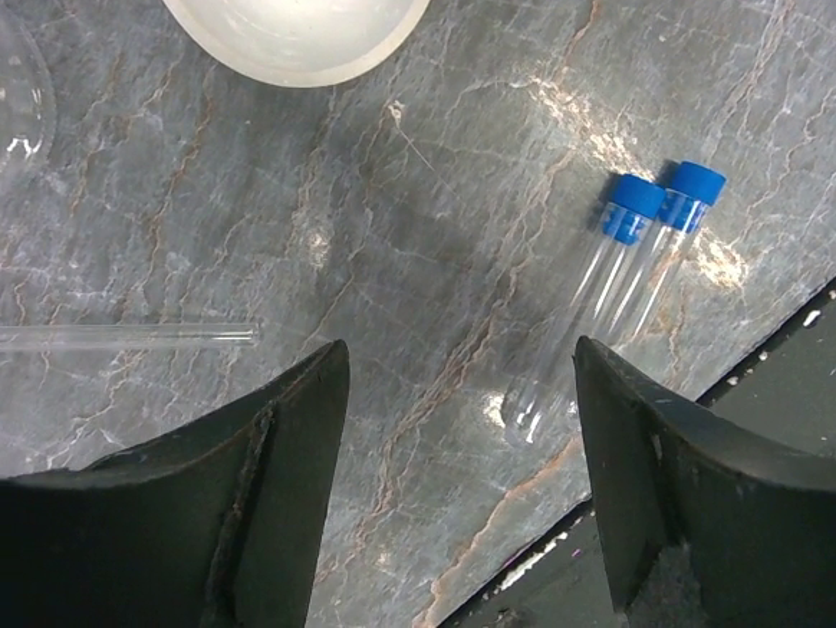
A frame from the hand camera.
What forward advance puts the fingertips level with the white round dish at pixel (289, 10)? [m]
About 0.049 m.

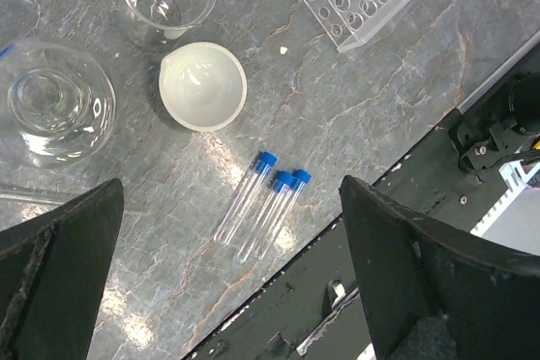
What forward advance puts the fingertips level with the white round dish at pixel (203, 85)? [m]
About 0.133 m.

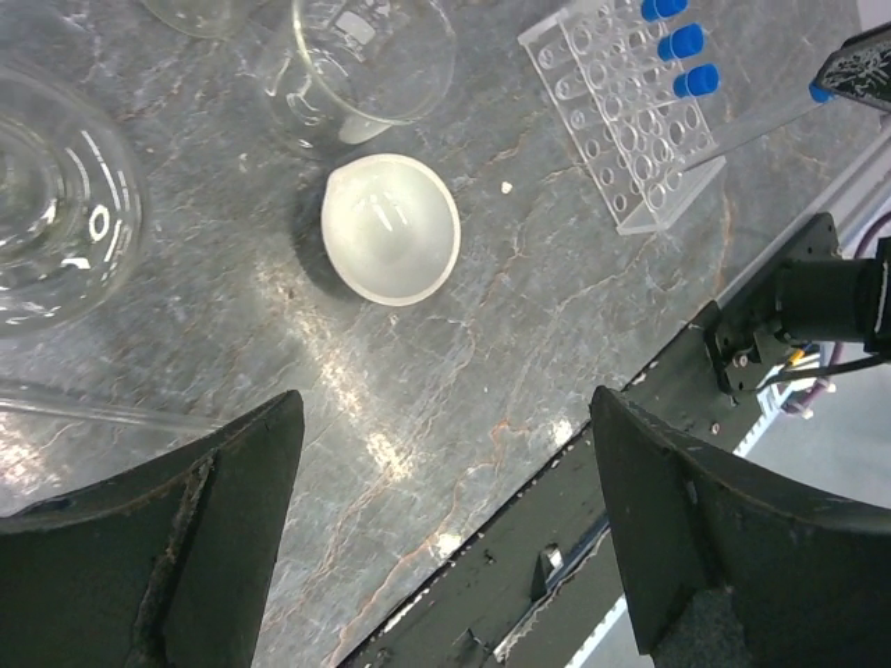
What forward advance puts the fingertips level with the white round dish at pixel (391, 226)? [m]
About 0.114 m.

